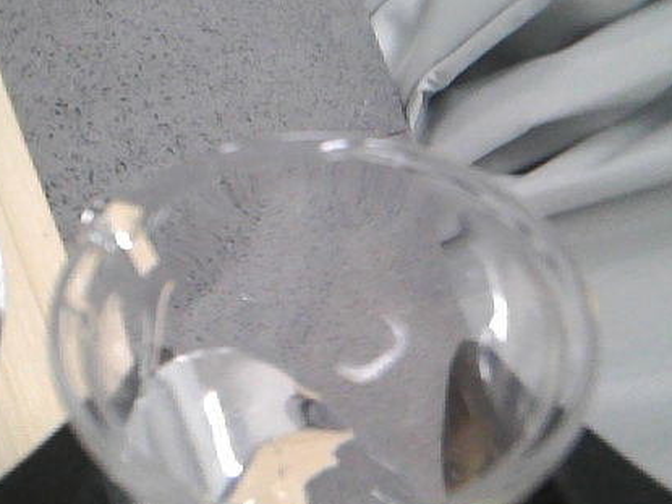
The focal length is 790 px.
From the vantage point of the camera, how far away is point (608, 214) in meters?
0.521

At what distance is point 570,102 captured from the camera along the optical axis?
46.7cm

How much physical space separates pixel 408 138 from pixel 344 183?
0.423 meters

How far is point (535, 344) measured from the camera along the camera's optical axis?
109 mm

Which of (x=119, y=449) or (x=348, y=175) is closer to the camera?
(x=119, y=449)

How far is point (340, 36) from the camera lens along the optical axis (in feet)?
1.623

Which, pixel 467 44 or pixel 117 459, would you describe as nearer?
pixel 117 459

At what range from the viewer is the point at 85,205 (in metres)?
0.294

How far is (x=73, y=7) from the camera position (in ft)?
1.027

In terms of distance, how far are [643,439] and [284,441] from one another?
1.560 feet

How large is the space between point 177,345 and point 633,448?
0.485 metres

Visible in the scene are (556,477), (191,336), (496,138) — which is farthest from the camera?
(496,138)

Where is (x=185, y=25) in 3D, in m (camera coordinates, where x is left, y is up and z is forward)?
(0.072, 0.108, 0.369)

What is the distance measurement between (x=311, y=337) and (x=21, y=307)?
0.527 feet

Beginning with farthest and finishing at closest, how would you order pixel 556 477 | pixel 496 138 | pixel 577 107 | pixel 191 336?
pixel 496 138 > pixel 577 107 > pixel 191 336 > pixel 556 477

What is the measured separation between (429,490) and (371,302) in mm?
26

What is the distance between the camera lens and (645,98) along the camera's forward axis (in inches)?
17.88

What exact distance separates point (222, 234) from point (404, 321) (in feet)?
0.094

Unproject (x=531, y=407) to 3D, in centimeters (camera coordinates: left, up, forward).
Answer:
(-2.3, -1.8, 9.6)

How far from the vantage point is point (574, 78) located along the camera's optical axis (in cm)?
46.5

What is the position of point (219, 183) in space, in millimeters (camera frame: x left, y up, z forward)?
(18, 10, 121)

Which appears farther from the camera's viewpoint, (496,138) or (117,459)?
(496,138)

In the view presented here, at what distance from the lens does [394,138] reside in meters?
0.516
